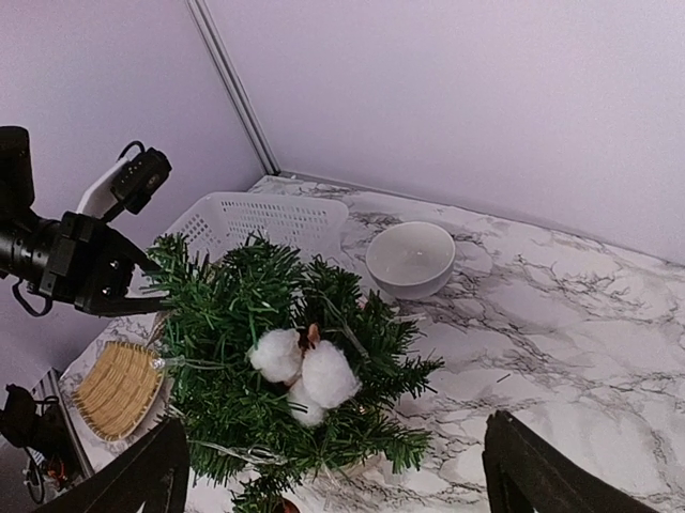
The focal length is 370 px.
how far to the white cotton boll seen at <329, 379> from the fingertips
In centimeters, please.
around 7.9 centimeters
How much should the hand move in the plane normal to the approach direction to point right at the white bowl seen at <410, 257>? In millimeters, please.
right 110 millimeters / down 142 millimeters
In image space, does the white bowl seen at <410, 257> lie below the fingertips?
no
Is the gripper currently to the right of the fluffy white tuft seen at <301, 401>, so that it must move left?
yes
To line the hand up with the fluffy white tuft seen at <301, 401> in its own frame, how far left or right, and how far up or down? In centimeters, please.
left 1.7 centimeters / down 5.9 centimeters
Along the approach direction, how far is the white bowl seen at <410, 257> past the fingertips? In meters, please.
around 0.398 meters
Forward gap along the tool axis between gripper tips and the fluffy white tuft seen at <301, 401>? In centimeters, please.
around 6.6 centimeters
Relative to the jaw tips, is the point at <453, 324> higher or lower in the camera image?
higher
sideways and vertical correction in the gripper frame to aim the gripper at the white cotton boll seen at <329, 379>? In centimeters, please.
left 0.3 centimeters / down 4.3 centimeters
